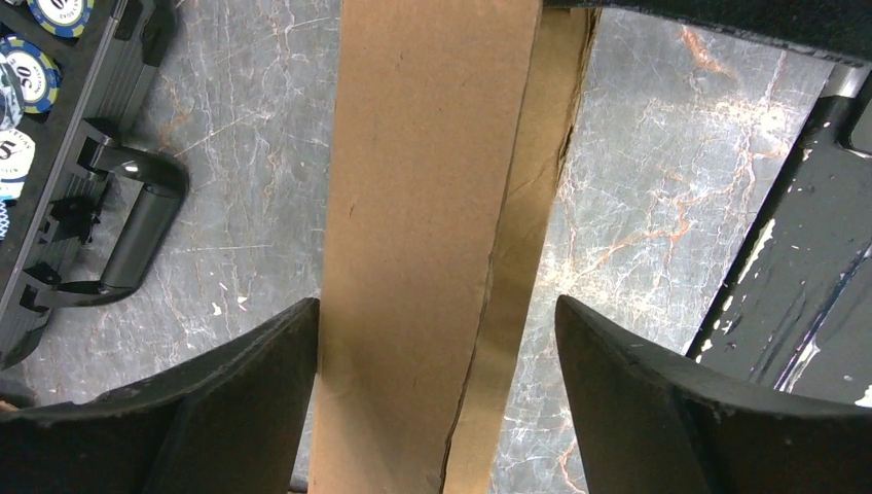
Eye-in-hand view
Operator: To centre the chip at (37, 72) in a zoomed-in view, which direction should the image itself be dragged, right or left?
A. right
B. left
Robot: A. right
Operator: If a printed copy of the photo were rotated by 180 degrees once, where would the chip at (37, 72) be, left or right?
A. left
B. right
Robot: B. right
